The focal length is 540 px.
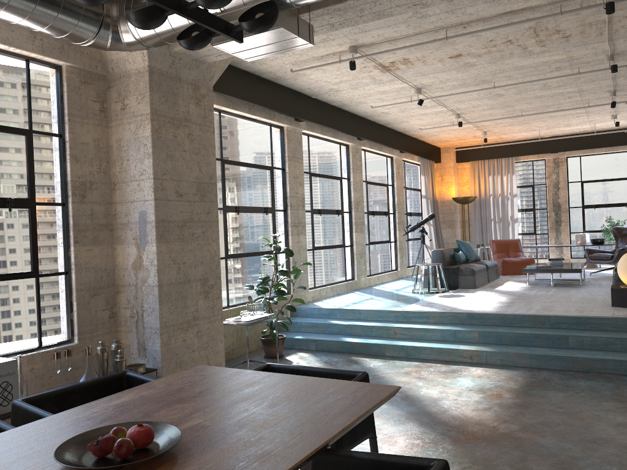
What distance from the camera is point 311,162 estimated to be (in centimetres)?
894

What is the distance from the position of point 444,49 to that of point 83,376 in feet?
17.2

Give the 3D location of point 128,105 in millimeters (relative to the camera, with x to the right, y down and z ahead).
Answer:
(-1766, -1235, 5178)

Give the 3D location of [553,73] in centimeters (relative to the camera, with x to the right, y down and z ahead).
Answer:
(341, -231, 773)

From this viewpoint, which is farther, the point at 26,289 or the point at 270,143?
the point at 270,143

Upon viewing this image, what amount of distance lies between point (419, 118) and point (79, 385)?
8.72 meters

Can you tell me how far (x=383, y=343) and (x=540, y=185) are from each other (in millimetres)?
9034

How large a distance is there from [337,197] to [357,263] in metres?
1.34

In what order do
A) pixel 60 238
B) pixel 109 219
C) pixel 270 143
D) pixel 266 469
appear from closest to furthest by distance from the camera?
1. pixel 266 469
2. pixel 60 238
3. pixel 109 219
4. pixel 270 143

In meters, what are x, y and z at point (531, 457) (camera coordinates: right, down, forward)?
(1.42, 1.45, 3.54)

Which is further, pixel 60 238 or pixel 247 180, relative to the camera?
pixel 247 180

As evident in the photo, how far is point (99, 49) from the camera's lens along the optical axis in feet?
15.4

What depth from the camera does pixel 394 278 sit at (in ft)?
38.6

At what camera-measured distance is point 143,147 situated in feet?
16.7

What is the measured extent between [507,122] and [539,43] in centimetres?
508

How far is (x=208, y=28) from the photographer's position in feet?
8.27

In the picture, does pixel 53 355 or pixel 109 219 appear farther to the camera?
pixel 109 219

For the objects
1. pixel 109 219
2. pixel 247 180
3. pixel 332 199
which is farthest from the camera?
pixel 332 199

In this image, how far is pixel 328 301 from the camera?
27.9 feet

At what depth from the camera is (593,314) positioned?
245 inches

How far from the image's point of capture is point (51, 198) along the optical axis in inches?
191

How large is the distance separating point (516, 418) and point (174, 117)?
4063 mm

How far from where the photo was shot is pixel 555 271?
8920mm
